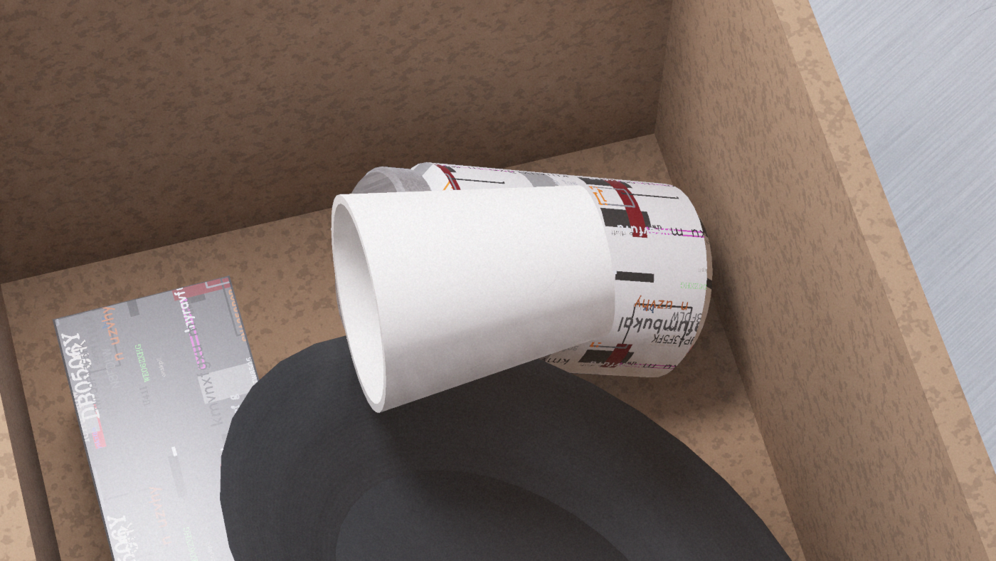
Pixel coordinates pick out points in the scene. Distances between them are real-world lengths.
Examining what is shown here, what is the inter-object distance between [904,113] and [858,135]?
0.884ft

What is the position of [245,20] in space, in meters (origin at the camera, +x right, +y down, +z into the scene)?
(-0.091, -0.094, 0.998)

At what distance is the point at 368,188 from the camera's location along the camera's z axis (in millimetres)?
1032

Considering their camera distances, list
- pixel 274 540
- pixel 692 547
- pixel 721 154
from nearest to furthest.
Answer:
pixel 274 540
pixel 692 547
pixel 721 154

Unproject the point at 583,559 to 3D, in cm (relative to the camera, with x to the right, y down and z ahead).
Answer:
(2.9, 9.6, 95.0)

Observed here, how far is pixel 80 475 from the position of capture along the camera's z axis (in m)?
1.07

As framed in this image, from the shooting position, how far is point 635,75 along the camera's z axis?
3.635ft

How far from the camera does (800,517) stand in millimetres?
1057

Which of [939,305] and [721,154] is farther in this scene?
[939,305]

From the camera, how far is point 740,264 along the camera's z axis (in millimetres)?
1057

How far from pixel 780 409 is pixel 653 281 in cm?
7.0

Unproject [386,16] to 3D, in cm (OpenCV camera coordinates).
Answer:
(-4.1, -9.8, 102.0)

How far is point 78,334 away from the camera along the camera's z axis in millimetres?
1018

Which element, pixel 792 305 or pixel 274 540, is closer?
pixel 274 540

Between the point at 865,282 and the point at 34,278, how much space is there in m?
0.38

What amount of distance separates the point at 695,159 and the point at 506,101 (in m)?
0.08

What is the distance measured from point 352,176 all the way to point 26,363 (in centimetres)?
15.0

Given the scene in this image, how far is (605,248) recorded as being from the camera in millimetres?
906

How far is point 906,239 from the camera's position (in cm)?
113.5

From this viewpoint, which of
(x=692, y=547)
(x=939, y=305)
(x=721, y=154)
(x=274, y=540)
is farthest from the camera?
(x=939, y=305)

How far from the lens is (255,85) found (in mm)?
1037

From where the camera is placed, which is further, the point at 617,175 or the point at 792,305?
the point at 617,175

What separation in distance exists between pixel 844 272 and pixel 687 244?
0.454 feet
